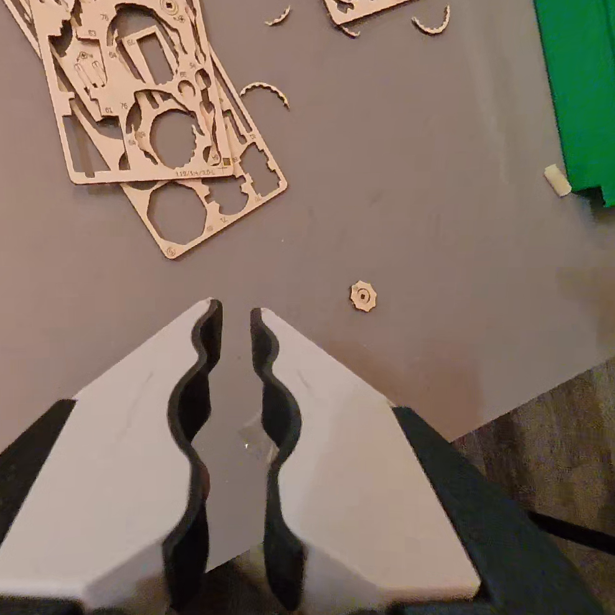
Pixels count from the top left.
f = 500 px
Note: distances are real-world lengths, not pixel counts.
(1) How far do you reckon the spot at pixel x=460, y=40 is from the spot at pixel x=570, y=119?
Solution: 0.111 m.
(2) If you measured straight from the spot at pixel x=341, y=337 to the spot at pixel x=473, y=109 with a ruler, what would you get?
Solution: 0.203 m.
(3) Of the spot at pixel x=460, y=40 and the spot at pixel x=199, y=413, which is a longer way from the camera?
Solution: The spot at pixel x=460, y=40.
